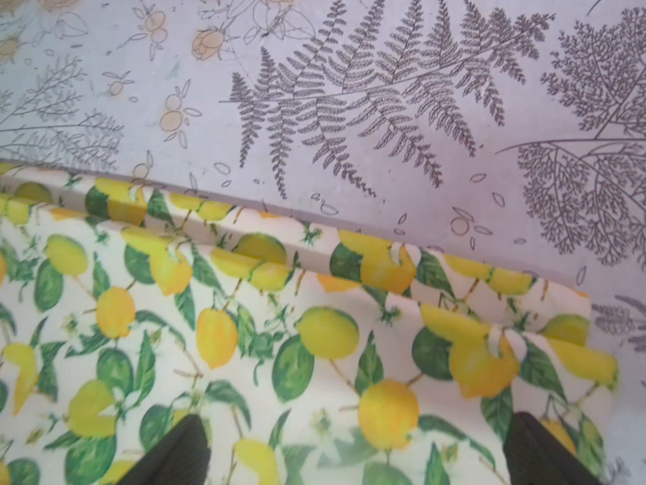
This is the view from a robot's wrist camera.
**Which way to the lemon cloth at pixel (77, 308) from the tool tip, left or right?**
left

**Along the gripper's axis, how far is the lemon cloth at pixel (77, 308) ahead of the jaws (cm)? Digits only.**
8.7

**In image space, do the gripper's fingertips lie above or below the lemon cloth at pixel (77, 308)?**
below

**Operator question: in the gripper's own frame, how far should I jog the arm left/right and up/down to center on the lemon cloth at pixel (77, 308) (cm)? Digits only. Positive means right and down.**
(-14.2, 3.1)

